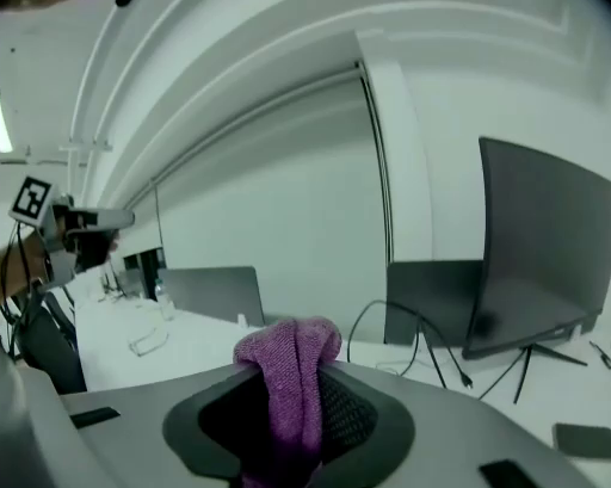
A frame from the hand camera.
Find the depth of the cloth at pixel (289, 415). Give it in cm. Maybe 7.0 centimeters.
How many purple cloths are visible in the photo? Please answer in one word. One
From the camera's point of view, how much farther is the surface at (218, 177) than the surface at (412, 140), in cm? 56.7 centimeters more distance.
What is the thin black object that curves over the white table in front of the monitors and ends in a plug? It is a power cable.
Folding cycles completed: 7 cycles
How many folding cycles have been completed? A total of 7 cycles have been completed.
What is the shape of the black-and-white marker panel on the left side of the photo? The marker panel is square.
